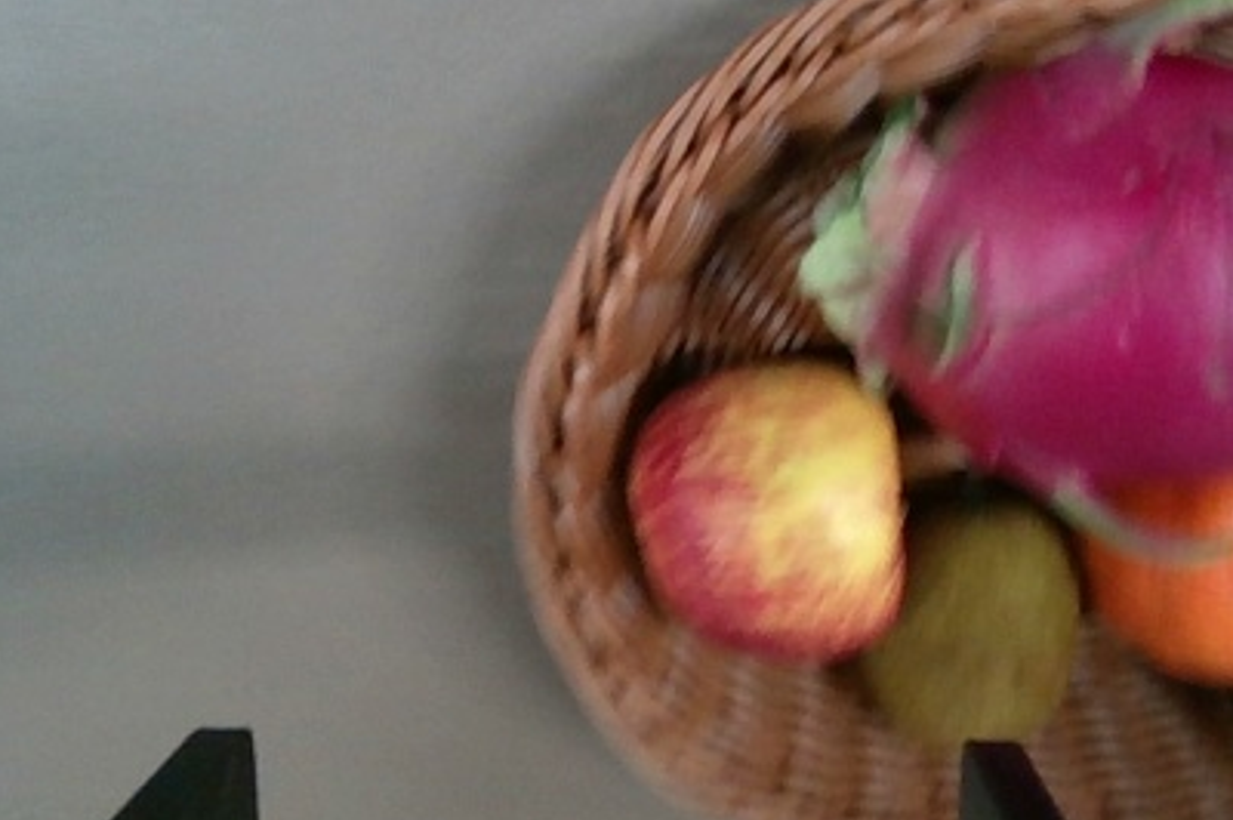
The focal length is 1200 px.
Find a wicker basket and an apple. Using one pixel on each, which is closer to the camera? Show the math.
Wicker basket: pixel (1172, 790), depth ≈ 32.1 cm
Apple: pixel (769, 463), depth ≈ 25.1 cm
Depths: 25.1 < 32.1
Closer: apple
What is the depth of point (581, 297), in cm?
25.7
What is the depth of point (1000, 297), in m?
0.23
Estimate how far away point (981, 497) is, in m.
0.31
